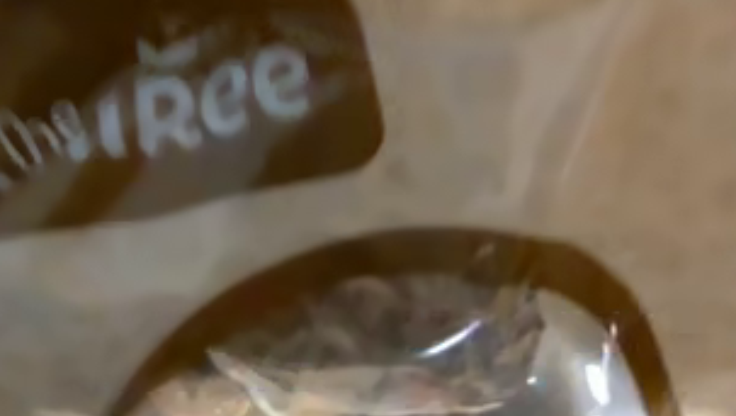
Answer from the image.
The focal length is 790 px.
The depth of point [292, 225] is nine centimetres.
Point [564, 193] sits ten centimetres from the camera.
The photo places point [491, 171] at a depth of nine centimetres.
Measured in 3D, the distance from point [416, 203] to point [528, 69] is two centimetres.
